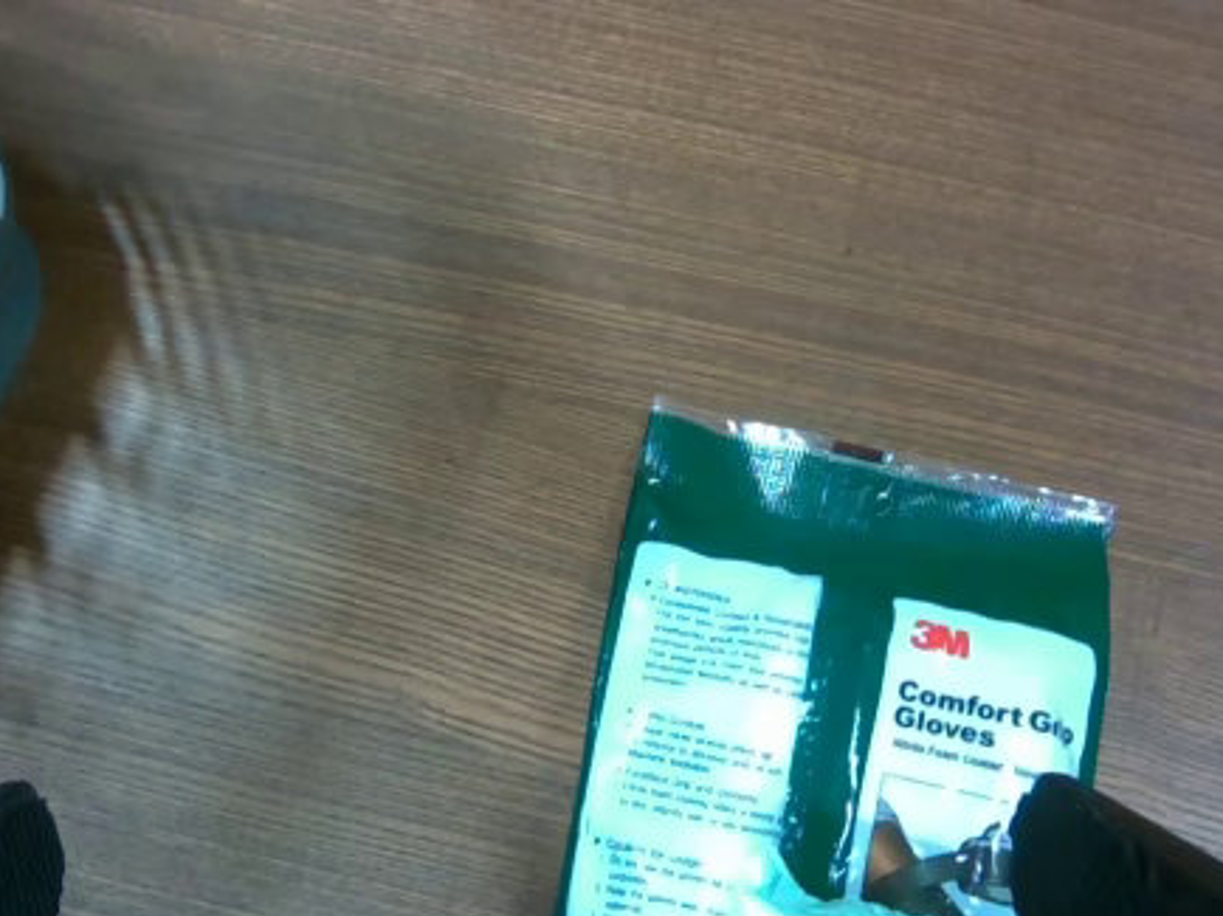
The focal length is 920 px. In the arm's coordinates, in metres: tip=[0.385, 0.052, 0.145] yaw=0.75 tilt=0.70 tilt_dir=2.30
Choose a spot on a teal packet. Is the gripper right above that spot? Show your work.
Teal packet: at (858, 652)
Going straight down, the gripper lands at: (522, 775)
Error right in the picture ≈ 0.089 m
Error up in the picture ≈ 0.033 m
Picture right, in the arm's axes = (cos(yaw), sin(yaw)) = (cos(0.75), sin(0.75)) = (0.732, 0.682)
Picture up, in the arm's axes = (-sin(yaw), cos(yaw)) = (-0.682, 0.732)
Move = error right × picture right + error up × picture up = 0.089 × (0.732, 0.682) + 0.033 × (-0.682, 0.732) = (0.043, 0.085) m
New position = tip + move = (0.385, 0.052) + (0.043, 0.085) = (0.428, 0.137) m
Length of the move = √(0.043² + 0.085²) = 0.095 m
Lined up (within 0.02 m)? 0.095 ≥ 0.02, so no
